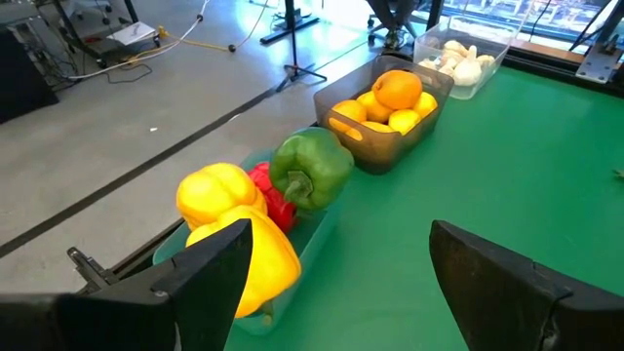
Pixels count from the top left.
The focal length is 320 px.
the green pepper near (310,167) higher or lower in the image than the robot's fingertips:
higher
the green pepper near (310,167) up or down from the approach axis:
down
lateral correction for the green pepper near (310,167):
left
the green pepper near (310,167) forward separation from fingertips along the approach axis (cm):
18
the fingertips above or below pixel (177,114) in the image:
below
